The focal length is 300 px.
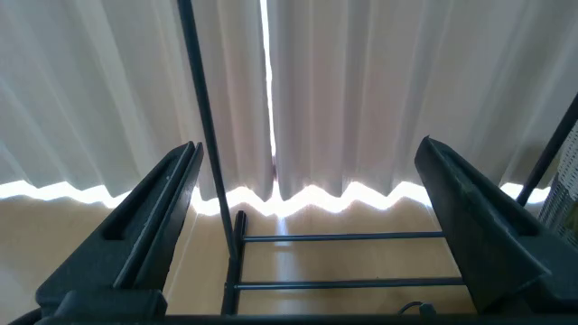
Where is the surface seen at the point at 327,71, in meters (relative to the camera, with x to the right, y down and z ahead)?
(0.114, -0.255, 0.835)

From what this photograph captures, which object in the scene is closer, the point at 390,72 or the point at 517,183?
the point at 390,72

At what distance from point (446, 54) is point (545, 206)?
0.462m

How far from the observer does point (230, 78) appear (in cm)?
87.4

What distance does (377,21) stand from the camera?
75.6 cm

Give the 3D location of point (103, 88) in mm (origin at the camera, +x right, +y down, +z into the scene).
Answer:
(-566, -226, 899)

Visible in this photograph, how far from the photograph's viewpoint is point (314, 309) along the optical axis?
778 millimetres

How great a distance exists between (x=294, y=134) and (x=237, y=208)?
359 mm

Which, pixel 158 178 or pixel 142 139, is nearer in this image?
pixel 158 178

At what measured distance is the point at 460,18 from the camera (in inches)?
29.36

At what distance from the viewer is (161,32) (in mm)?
775

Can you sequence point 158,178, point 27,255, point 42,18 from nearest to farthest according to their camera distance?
1. point 158,178
2. point 42,18
3. point 27,255

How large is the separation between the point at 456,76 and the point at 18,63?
125.1 cm

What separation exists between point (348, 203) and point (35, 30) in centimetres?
106.7

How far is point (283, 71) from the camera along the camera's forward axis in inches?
32.51

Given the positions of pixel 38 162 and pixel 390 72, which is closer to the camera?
pixel 390 72

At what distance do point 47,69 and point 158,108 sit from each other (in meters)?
0.309

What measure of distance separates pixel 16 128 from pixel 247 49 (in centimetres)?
85.1

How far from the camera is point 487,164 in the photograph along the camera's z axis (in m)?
1.008

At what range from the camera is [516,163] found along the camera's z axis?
3.250ft

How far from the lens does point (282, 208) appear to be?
107.6cm

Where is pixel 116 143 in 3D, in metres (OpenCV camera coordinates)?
(-0.594, -0.064, 1.020)

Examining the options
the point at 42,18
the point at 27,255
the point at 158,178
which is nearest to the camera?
the point at 158,178
